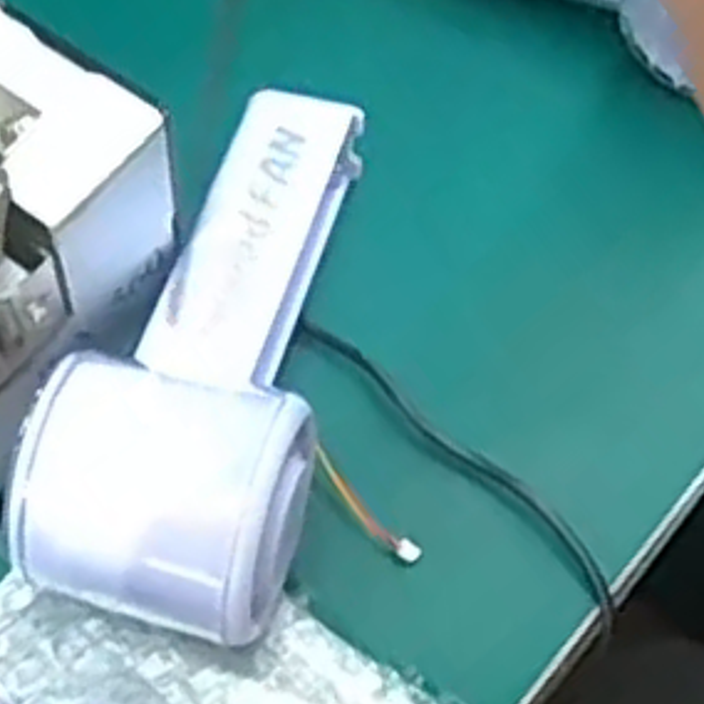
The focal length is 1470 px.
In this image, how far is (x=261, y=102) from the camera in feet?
1.318

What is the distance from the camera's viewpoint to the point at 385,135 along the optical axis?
439mm

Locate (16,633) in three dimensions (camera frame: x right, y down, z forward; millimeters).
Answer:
(-81, 68, 346)

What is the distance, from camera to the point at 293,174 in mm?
385

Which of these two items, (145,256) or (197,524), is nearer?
(197,524)

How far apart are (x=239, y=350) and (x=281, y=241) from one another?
3.9 cm

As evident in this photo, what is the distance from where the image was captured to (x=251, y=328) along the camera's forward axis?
13.79 inches

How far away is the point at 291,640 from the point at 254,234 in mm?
102

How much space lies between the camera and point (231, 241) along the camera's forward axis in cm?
36.9

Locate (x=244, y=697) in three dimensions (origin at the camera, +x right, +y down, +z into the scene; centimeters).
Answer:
(-2.5, 8.1, 33.9)

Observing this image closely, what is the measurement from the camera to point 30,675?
0.340 m

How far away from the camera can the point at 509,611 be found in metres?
0.359

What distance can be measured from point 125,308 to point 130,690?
0.302 feet

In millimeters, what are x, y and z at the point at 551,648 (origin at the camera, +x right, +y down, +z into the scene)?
(48, 71, 353)

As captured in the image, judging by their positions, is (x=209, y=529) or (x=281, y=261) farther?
(x=281, y=261)

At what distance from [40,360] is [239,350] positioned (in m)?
0.047

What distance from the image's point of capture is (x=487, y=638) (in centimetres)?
35.7

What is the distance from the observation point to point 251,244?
0.369 m
